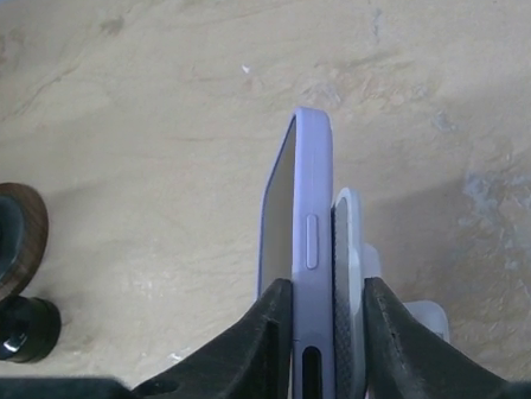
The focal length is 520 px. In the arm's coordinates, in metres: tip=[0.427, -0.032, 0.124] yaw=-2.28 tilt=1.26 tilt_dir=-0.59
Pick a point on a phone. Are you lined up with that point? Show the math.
Phone: pixel (346, 211)
Where the gripper would land, going straight down: (327, 287)
Gap right in the picture ~ 0.011 m
Gap up in the picture ~ 0.016 m
Picture right, in the arm's axes = (cos(yaw), sin(yaw)) = (cos(-2.28), sin(-2.28)) = (-0.651, -0.759)
Picture up, in the arm's axes = (-sin(yaw), cos(yaw)) = (0.759, -0.651)
Move = gap right * picture right + gap up * picture up = 0.011 * (-0.651, -0.759) + 0.016 * (0.759, -0.651) = (0.005, -0.019) m
Goal = tip + move = (0.427, -0.032) + (0.005, -0.019) = (0.432, -0.051) m
Distance to move = sqrt(0.005**2 + (-0.019)**2) = 0.01965 m
Lined up (within 0.02 m)? 0.01965 < 0.02, so yes
